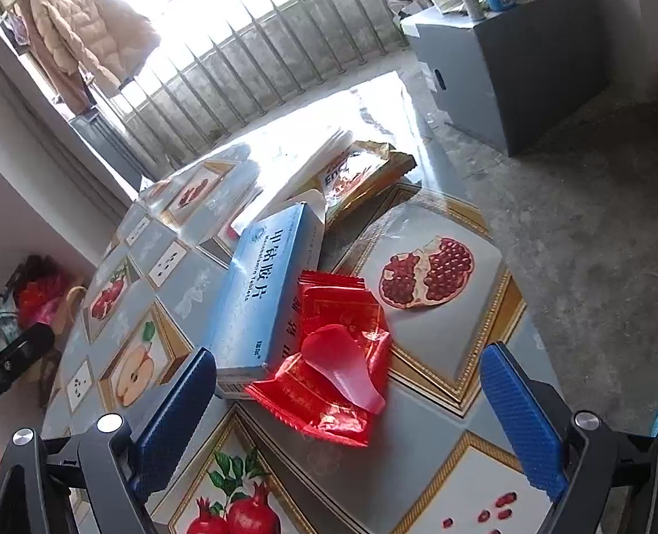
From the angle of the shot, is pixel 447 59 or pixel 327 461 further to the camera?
pixel 447 59

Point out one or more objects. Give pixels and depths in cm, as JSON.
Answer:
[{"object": "red wrapper", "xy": [308, 397], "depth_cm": 18.1}]

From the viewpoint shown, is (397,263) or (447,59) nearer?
(397,263)

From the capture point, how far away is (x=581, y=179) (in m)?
0.74

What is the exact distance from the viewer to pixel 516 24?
26.09 inches

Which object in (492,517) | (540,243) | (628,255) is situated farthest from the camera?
(540,243)

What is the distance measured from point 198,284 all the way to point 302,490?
0.820 feet

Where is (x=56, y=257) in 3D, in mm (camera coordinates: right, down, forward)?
(-1156, -28, 1167)

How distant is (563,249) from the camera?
67.9cm

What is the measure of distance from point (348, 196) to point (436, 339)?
15.2 cm

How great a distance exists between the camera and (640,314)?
0.50 m

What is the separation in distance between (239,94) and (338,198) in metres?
2.35

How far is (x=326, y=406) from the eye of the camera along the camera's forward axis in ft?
0.58

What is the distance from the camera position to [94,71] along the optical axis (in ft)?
4.67

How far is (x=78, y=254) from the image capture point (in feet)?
3.90

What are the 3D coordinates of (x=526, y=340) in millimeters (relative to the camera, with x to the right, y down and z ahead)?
(108, 41, 169)

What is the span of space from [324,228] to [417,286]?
0.10 m

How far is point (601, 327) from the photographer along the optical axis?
539 mm
